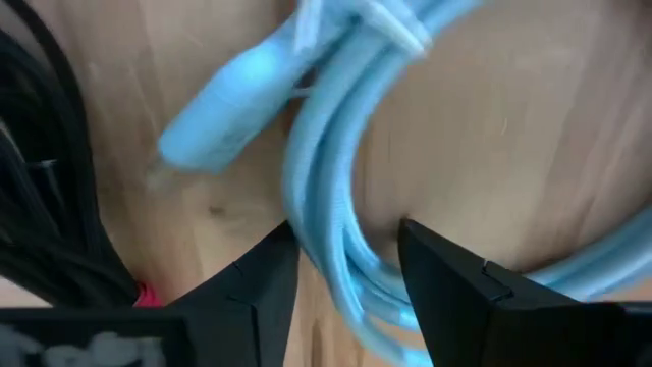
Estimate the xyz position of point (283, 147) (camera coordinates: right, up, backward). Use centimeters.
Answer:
(-1.1, 1.0, -8.9)

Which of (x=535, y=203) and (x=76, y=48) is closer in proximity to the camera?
(x=76, y=48)

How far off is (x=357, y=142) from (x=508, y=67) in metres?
0.041

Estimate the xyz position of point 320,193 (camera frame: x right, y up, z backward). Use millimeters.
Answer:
(-1, -3, -88)

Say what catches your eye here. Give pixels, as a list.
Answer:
- coiled light-blue USB cable (336, 219)

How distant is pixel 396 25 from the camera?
0.069 meters

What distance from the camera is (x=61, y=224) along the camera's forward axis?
0.089m

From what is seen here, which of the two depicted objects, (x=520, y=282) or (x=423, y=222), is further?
(x=423, y=222)

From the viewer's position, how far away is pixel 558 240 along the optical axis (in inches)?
4.18

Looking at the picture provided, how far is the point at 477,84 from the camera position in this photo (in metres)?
0.082

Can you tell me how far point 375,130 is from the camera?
0.087 metres

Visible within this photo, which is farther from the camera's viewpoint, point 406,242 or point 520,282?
point 406,242

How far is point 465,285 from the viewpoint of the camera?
0.217ft

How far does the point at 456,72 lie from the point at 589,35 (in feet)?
0.103

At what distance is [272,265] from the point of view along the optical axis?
0.239 ft

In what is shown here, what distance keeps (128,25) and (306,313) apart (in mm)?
102

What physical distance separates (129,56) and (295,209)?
54mm

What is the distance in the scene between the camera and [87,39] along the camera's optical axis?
0.074 m
